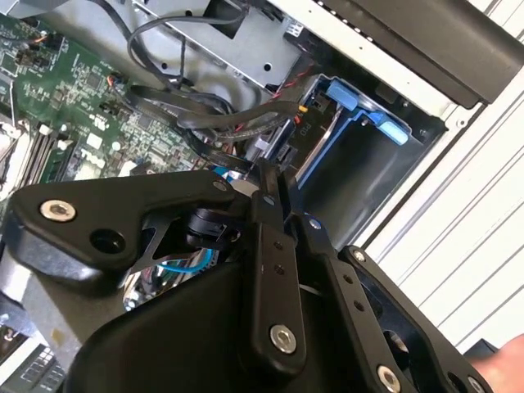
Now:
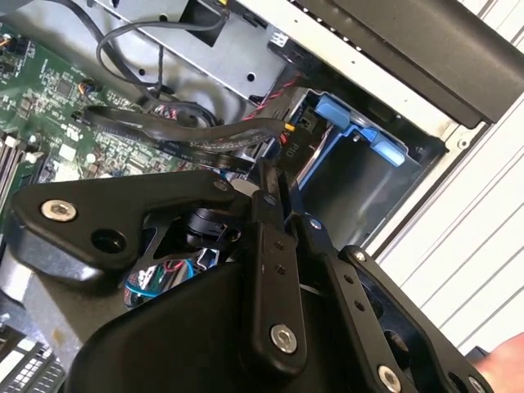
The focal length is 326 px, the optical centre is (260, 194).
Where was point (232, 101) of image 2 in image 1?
[248, 92]
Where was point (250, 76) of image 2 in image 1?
[266, 66]
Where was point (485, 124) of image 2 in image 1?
[481, 104]
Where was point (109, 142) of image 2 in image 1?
[133, 132]
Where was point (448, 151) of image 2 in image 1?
[447, 129]
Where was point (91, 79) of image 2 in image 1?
[118, 72]
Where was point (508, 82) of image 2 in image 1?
[503, 66]
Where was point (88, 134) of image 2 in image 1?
[113, 124]
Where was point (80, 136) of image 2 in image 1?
[107, 125]
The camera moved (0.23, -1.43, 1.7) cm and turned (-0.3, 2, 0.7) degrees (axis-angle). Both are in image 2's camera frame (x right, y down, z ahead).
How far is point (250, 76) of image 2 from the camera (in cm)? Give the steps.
Same point in image 1: (266, 66)
Lens distortion: small
Corrected for the turn = (266, 66) rotated by (0.3, -2, -0.7) degrees = (253, 64)
Disparity in y = 64 - 76 = -12 px
Pixels from centre = 64 - 194 = -130 px
Depth = (focal length × move down - pixels from centre × move ahead) / disparity = (326 × (-1.43) - (-130) × 1.7) / (-12) = (-466.18 - (-221)) / (-12) = -245.18 / (-12) = 20.4 cm
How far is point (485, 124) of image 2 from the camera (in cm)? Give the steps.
Same point in image 1: (481, 104)
Lens distortion: small
Corrected for the turn = (481, 104) rotated by (0.3, -2, -0.7) degrees = (464, 102)
Disparity in y = 102 - 124 = -22 px
Pixels from centre = 102 - 194 = -92 px
Depth = (focal length × move down - pixels from centre × move ahead) / disparity = (326 × (-1.43) - (-92) × 1.7) / (-22) = (-466.18 - (-156.4)) / (-22) = -309.78 / (-22) = 14.1 cm
